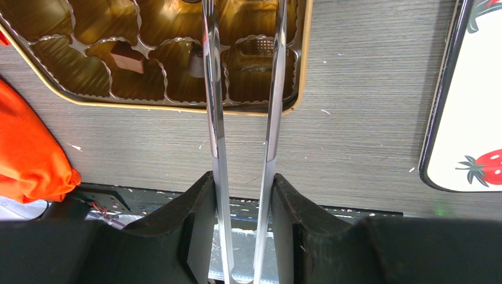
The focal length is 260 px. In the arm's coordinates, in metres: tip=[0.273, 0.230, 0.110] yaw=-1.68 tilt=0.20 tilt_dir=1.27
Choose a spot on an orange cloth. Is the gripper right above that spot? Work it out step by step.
Orange cloth: at (39, 177)
Spot straight below the gripper: (266, 80)
Gap right in the image ≈ -0.310 m
Gap up in the image ≈ -0.175 m
Image right, in the arm's axes = (cos(yaw), sin(yaw)) = (cos(-1.68), sin(-1.68)) = (-0.109, -0.994)
Image up, in the arm's axes = (-sin(yaw), cos(yaw)) = (0.994, -0.109)
Move = gap right × image right + gap up × image up = -0.310 × (-0.109, -0.994) + (-0.175) × (0.994, -0.109) = (-0.140, 0.327) m
Goal = tip + move = (0.273, 0.230) + (-0.140, 0.327) = (0.133, 0.557) m
Distance to move = √((-0.140)² + 0.327²) = 0.356 m
Lined up (within 0.02 m)? 0.356 ≥ 0.02, so no
